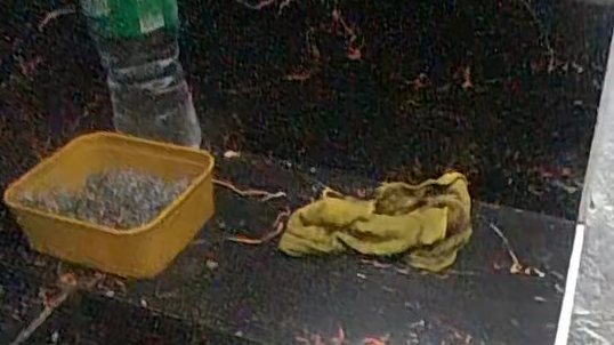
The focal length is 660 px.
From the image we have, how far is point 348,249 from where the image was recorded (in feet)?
2.19

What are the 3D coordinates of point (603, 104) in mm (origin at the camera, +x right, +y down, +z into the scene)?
(286, -66, 635)

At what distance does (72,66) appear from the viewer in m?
0.76

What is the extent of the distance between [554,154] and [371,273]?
0.23 m

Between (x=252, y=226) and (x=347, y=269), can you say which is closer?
(x=347, y=269)

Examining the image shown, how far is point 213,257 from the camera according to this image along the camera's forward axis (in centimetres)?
69.6

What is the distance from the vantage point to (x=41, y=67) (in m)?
0.74

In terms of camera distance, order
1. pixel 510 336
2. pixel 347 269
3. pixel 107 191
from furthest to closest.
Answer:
1. pixel 107 191
2. pixel 347 269
3. pixel 510 336

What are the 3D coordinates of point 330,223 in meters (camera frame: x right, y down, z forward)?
(0.024, 0.053, 0.680)

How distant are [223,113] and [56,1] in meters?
0.23

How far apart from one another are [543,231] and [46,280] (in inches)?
21.15

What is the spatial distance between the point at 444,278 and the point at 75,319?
0.38 m

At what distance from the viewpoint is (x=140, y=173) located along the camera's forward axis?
0.76 meters

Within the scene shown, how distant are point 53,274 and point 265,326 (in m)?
0.24

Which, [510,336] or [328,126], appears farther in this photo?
[328,126]

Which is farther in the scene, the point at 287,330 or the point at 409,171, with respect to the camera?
the point at 409,171

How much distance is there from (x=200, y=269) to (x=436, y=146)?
287 millimetres

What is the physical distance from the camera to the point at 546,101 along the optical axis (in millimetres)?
642

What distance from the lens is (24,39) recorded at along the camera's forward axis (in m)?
0.72

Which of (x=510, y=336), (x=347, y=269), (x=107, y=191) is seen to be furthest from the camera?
(x=107, y=191)

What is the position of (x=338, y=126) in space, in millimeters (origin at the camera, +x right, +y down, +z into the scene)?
(37, -55, 785)

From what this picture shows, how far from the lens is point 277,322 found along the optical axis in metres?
0.61

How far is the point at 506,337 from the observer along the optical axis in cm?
57.8
